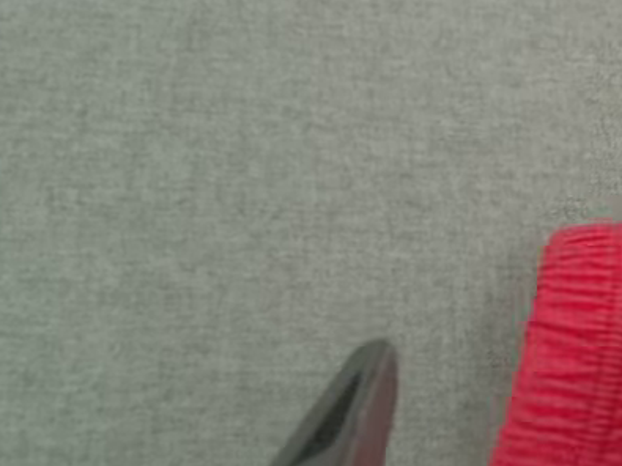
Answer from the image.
Estimate the distance from the camera to the spot at (569, 384). Roughly is fine. Answer: 13 cm
In three-dimensional space, how far apart are the spot at (569, 384) and the spot at (71, 139)? Roughly is fine. Answer: 12 cm
What's the distance between the spot at (112, 285) and the spot at (276, 307)? Roughly is fine. Answer: 3 cm
Checking: how far is the spot at (276, 307) from my camera right now? Roughly is fine. Answer: 17 cm
How far from the camera would you say the spot at (366, 81) is? Roughly is fine. Answer: 19 cm
Tell me if the spot at (71, 139) is nearer to the camera than 27 cm. Return a boolean. Answer: true
distance from camera to the spot at (59, 5)? Roughly is fine. Answer: 20 cm
